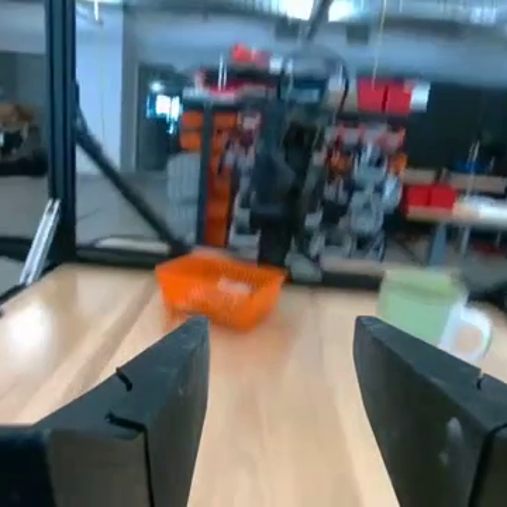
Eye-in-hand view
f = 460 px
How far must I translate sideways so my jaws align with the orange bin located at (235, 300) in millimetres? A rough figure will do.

left: 12

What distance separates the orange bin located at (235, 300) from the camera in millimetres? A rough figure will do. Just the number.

556

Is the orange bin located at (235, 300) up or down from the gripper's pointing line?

down

